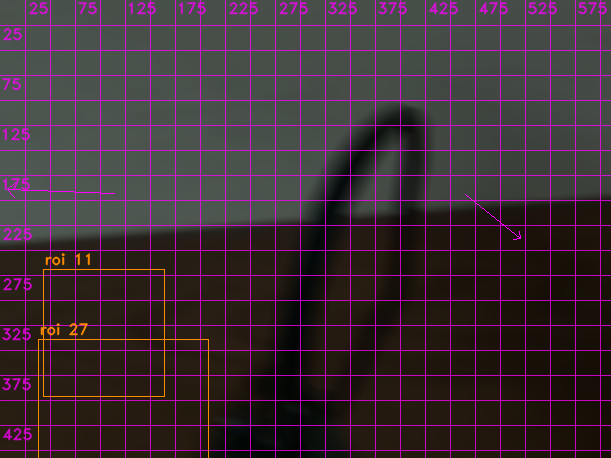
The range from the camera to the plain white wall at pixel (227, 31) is 45.5 centimetres.
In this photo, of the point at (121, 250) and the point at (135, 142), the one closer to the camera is the point at (135, 142).
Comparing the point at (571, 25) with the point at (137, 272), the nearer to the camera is the point at (571, 25).
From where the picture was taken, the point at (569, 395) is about 45.7 centimetres away.
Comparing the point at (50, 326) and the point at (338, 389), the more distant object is the point at (50, 326).
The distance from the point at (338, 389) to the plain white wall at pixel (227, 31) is 26.9 centimetres.
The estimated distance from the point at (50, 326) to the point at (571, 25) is 48.5 centimetres.
